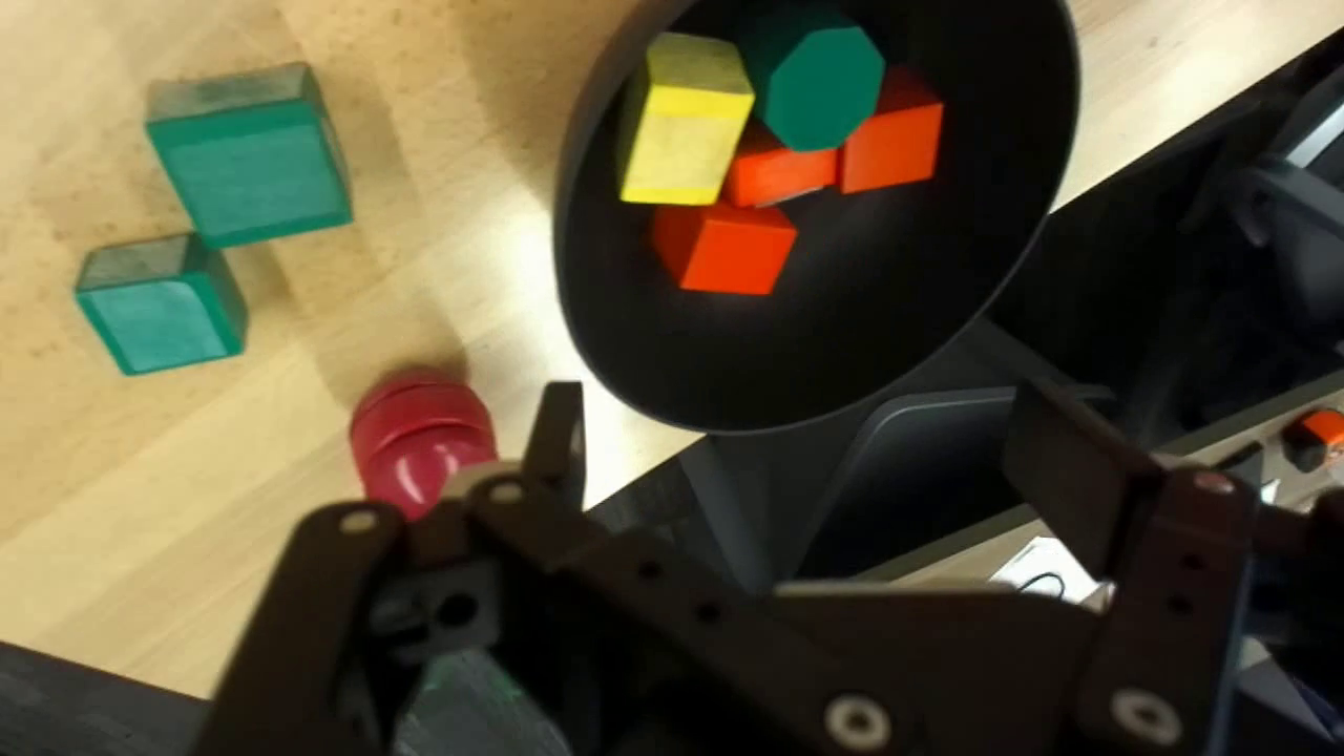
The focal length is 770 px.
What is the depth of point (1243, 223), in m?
1.333
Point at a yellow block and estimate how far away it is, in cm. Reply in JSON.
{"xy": [688, 90], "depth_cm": 21.7}
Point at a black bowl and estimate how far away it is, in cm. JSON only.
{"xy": [726, 363], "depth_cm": 29.0}
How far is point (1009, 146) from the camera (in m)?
0.254
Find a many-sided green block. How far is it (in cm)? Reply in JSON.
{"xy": [810, 54], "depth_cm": 22.2}
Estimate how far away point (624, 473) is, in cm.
38.0
